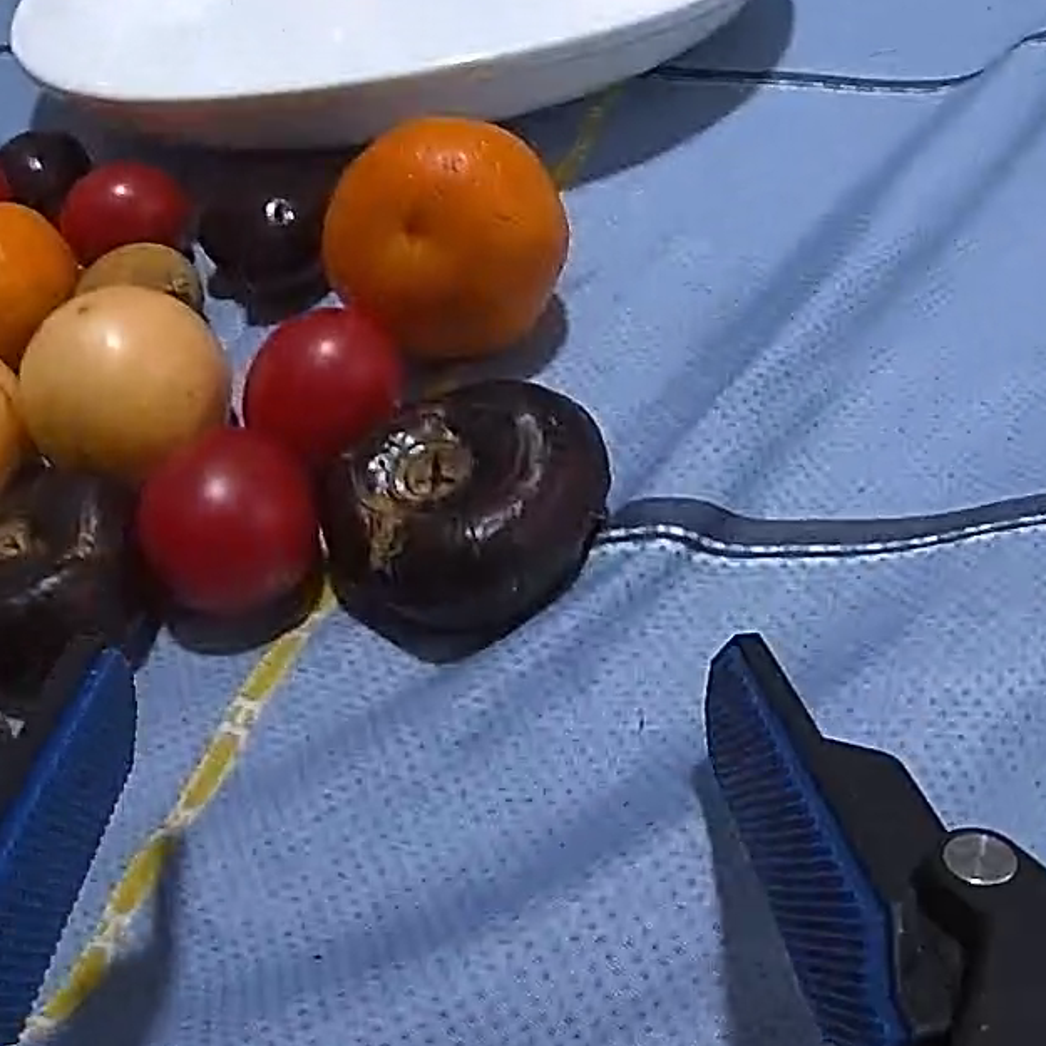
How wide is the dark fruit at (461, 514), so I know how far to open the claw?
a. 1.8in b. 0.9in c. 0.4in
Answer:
a.
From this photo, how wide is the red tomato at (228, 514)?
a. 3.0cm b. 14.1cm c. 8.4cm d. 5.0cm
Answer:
a.
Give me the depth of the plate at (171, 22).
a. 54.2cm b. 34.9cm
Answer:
b.
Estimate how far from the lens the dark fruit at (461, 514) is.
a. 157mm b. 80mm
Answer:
a.
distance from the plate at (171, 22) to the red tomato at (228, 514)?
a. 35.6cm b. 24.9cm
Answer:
b.
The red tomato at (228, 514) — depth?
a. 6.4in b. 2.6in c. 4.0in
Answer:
a.
